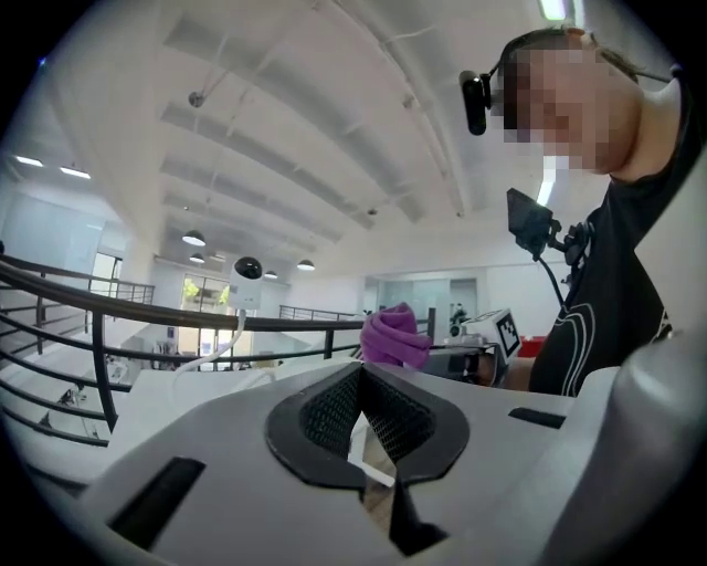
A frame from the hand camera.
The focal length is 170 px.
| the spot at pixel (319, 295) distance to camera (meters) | 6.9 |
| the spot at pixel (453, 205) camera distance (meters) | 3.3 |
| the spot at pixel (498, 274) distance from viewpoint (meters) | 3.0 |
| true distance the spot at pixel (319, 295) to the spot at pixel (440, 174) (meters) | 5.9 |
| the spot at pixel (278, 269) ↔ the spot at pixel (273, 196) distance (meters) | 4.5 |
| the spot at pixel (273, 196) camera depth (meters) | 3.9 |
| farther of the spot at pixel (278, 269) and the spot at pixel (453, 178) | spot at pixel (278, 269) |
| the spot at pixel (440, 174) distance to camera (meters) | 2.6 |
